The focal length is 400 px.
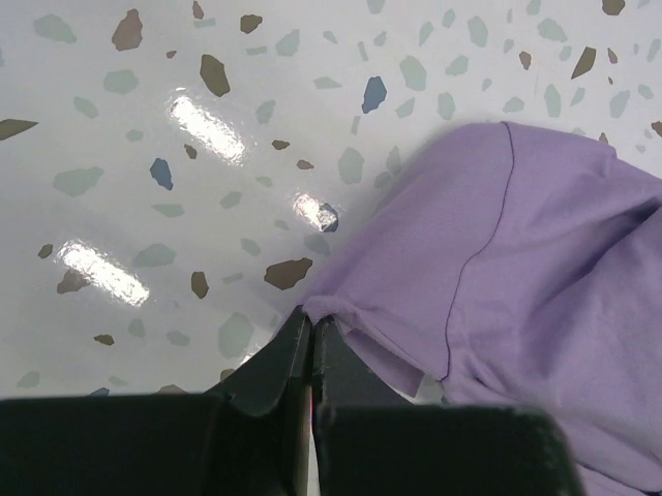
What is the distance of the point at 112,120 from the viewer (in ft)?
0.623

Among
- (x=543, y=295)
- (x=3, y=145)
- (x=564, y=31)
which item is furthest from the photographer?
(x=564, y=31)

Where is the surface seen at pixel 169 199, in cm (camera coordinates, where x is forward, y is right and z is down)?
(19.8, -8.3, -2.5)

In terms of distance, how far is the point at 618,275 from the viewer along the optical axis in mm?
210

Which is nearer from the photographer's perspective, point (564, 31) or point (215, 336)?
point (215, 336)

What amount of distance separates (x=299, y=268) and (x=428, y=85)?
0.128 m

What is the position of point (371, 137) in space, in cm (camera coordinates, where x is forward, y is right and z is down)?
(22.4, 1.9, -6.3)

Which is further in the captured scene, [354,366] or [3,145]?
[3,145]

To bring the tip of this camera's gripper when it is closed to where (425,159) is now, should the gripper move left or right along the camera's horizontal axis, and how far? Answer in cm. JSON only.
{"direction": "right", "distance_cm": 5.6}

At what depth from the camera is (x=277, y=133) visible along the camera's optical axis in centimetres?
21.0

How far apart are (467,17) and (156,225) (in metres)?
0.211

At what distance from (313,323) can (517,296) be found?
0.149 m

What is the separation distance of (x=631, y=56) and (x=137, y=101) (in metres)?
0.309

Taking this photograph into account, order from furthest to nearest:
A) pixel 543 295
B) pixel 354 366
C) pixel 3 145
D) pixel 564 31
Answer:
pixel 564 31 > pixel 543 295 > pixel 3 145 > pixel 354 366

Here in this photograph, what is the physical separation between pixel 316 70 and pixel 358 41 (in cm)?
3.0

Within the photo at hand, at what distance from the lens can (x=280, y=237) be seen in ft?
0.700

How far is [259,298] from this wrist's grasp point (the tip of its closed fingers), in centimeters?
7.2

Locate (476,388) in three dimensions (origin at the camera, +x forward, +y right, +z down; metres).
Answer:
(0.218, 0.075, 0.074)

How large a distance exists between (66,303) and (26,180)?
5.9 cm

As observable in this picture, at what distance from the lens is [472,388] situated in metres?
0.217

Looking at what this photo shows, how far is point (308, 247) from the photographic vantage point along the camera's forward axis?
21.8cm

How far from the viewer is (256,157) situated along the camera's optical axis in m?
0.208

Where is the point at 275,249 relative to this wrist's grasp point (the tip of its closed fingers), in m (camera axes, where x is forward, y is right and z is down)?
(0.065, -0.025, -0.025)

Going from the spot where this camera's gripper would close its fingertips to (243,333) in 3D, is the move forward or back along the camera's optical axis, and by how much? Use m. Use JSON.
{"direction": "forward", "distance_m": 0.063}

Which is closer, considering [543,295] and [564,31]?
[543,295]

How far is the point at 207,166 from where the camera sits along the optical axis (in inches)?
7.96

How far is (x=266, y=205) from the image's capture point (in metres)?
0.211
